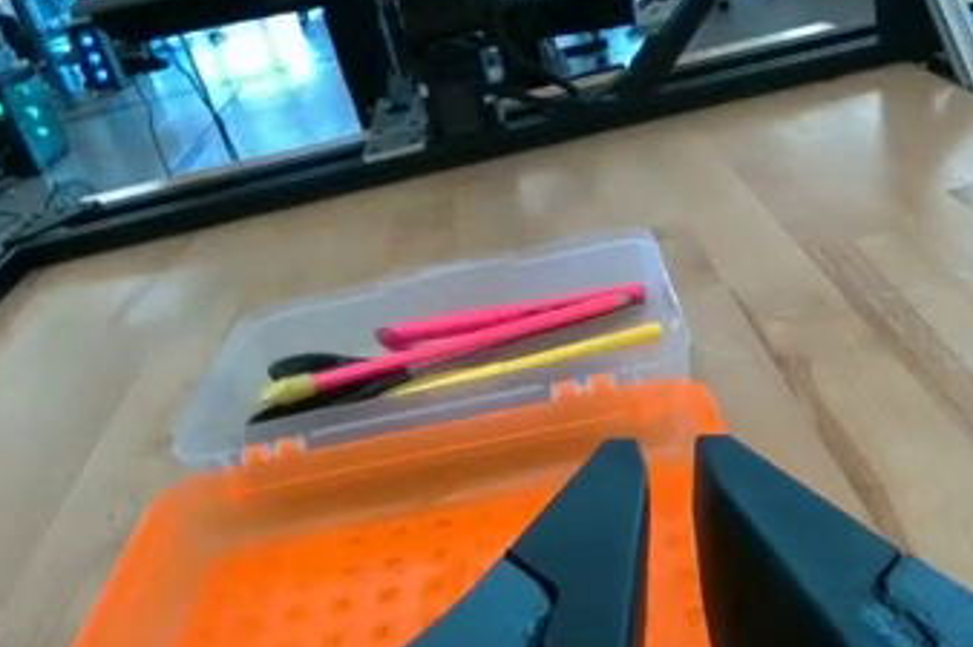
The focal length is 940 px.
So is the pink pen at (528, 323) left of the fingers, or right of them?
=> left
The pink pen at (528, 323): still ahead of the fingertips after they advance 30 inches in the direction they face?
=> no
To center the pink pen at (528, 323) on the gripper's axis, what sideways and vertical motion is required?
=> left by 1.4 inches; down by 4.5 inches
